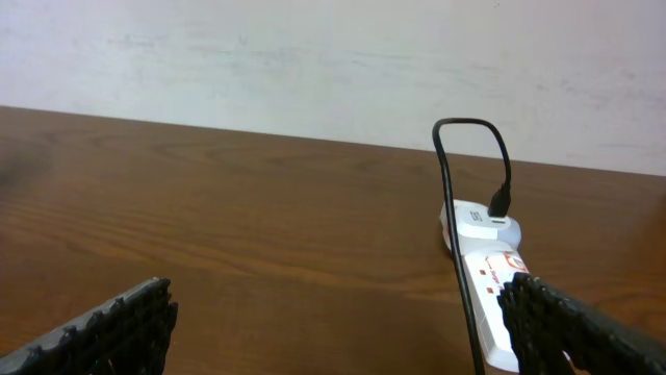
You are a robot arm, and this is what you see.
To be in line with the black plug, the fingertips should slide 17 cm to the right.
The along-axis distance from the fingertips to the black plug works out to 22 cm.
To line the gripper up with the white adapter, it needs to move 15 cm to the right.
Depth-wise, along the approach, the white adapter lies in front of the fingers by 20 cm.
